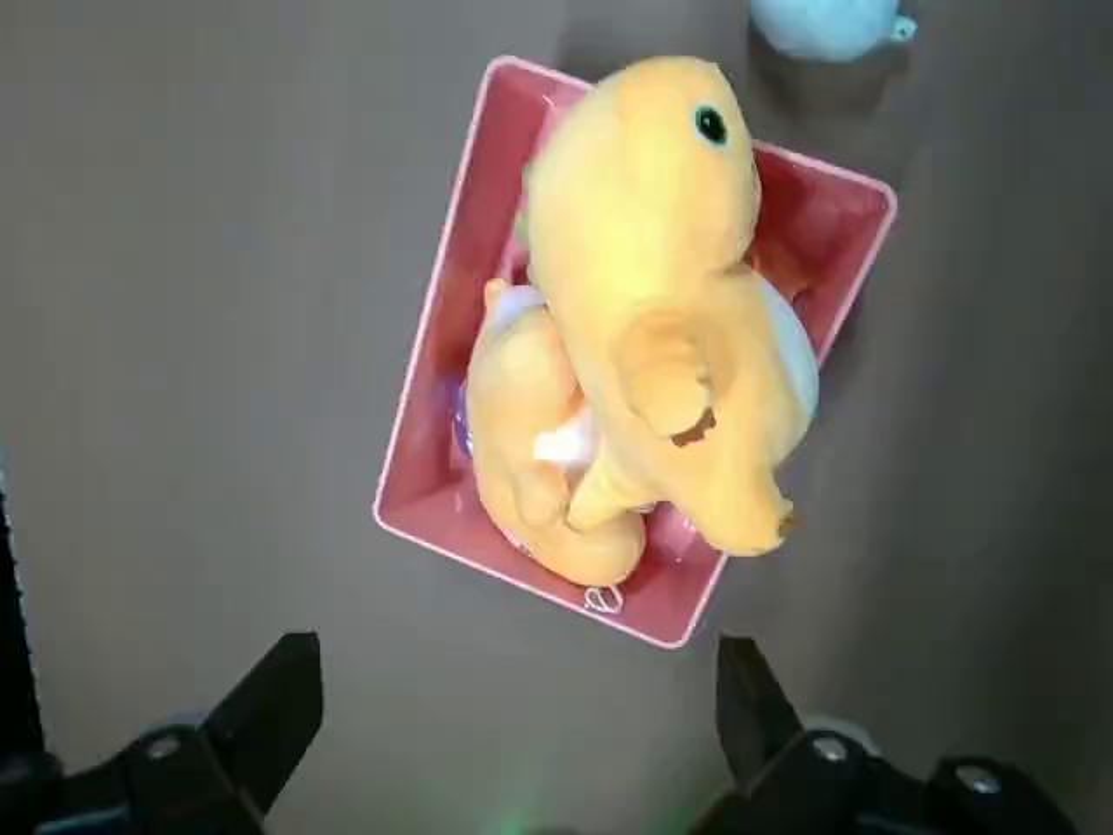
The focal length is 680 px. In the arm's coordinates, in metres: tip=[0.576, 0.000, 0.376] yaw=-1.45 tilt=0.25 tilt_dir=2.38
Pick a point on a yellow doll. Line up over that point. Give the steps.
Yellow doll: pixel (689, 355)
Spot straight below the gripper: (622, 422)
Gap right in the image ≈ 0.032 m
Gap up in the image ≈ 0.039 m
Image right, in the arm's axes = (cos(yaw), sin(yaw)) = (cos(-1.45), sin(-1.45)) = (0.121, -0.993)
Image up, in the arm's axes = (-sin(yaw), cos(yaw)) = (0.993, 0.121)
Move = gap right * image right + gap up * image up = 0.032 * (0.121, -0.993) + 0.039 * (0.993, 0.121) = (0.043, -0.027) m
Goal = tip + move = (0.576, 0.000) + (0.043, -0.027) = (0.619, -0.027) m
Distance to move = sqrt(0.043^2 + (-0.027)^2) = 0.051 m
Lined up to begin with (within 0.02 m)? 0.051 >= 0.02, so no
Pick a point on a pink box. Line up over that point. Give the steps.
Pink box: pixel (825, 221)
Spot straight below the gripper: (622, 422)
Gap right in the image ≈ 0.114 m
Gap up in the image ≈ 0.097 m
Image right, in the arm's axes = (cos(yaw), sin(yaw)) = (cos(-1.45), sin(-1.45)) = (0.121, -0.993)
Image up, in the arm's axes = (-sin(yaw), cos(yaw)) = (0.993, 0.121)
Move = gap right * image right + gap up * image up = 0.114 * (0.121, -0.993) + 0.097 * (0.993, 0.121) = (0.110, -0.101) m
Goal = tip + move = (0.576, 0.000) + (0.110, -0.101) = (0.686, -0.101) m
Distance to move = sqrt(0.110^2 + (-0.101)^2) = 0.149 m
Lined up to begin with (within 0.02 m)? 0.149 >= 0.02, so no
